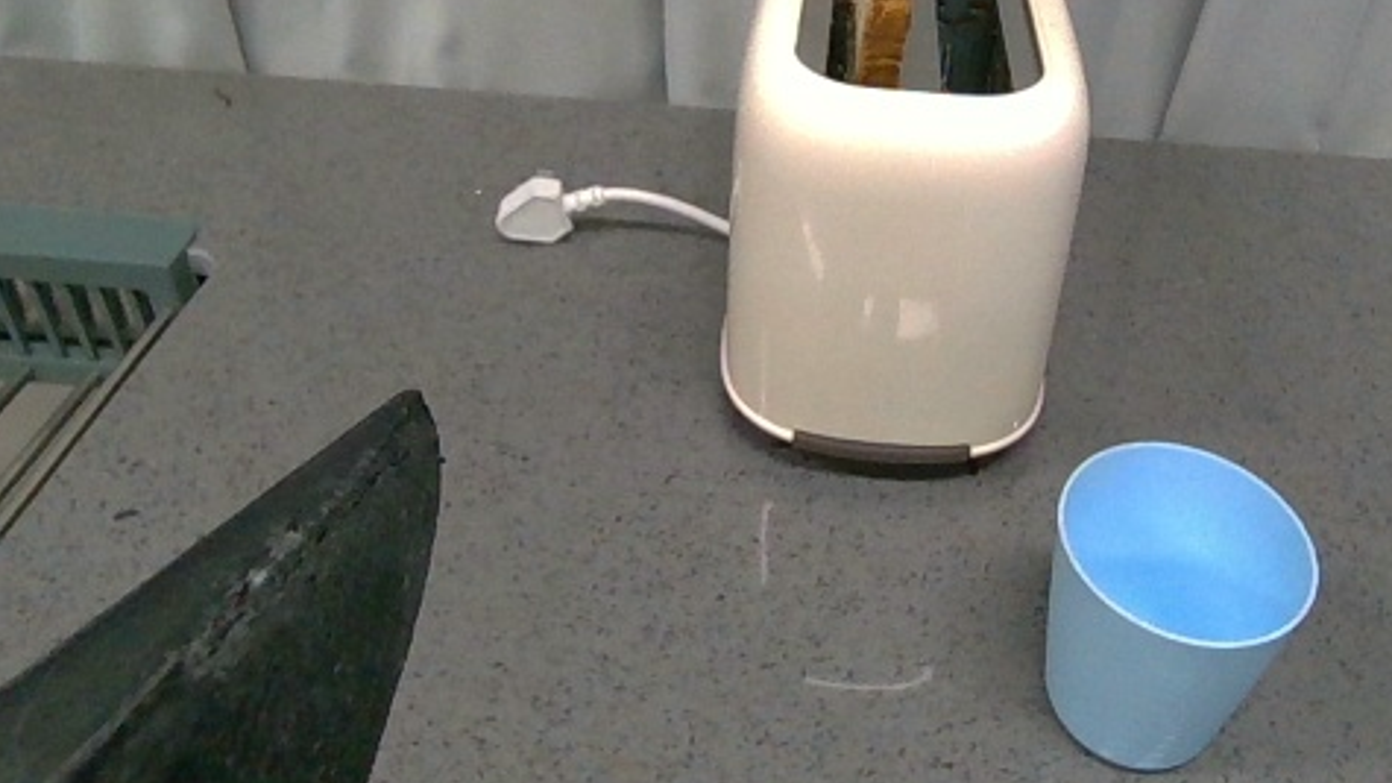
1. Which lies at a shorter distance from the camera: the grey rack or the blue cup?
The blue cup.
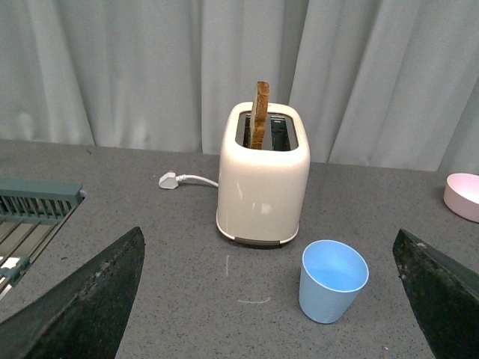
2. Which lies at a shorter distance from the camera: the blue cup or the grey rack?
The blue cup.
